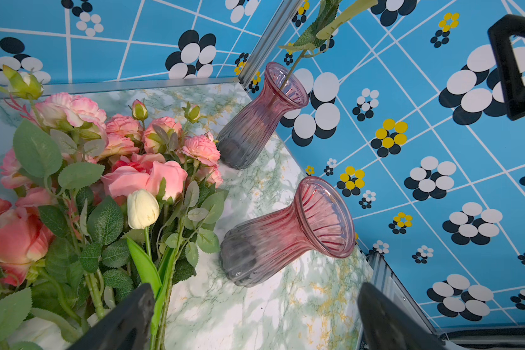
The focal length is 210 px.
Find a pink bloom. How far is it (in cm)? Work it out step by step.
Pixel: (199, 147)
Edges: (187, 138), (219, 155)
Size in pixels = √((219 - 187)² + (155 - 138)²) = 36 px
Physical size ≈ 6.0 cm
Depth = focal length · physical size / size in pixels = 210 · 6.0 / 36 = 35.0 cm
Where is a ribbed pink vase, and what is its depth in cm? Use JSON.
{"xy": [270, 240], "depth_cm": 28.8}
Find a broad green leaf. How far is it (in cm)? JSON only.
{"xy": [37, 151], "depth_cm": 21.3}
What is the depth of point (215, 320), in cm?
33.0
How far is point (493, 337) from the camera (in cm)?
54.6
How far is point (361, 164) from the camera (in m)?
0.638
